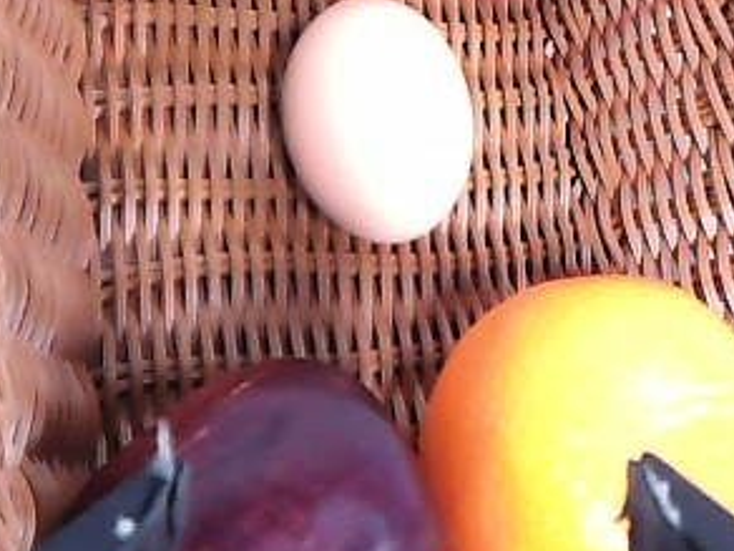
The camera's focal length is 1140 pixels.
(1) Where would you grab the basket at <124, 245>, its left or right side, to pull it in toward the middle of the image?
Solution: Right.
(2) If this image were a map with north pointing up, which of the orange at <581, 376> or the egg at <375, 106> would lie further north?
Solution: The egg.
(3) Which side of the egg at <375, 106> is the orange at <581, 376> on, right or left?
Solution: Right.
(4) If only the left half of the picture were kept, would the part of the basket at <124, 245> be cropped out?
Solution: No.
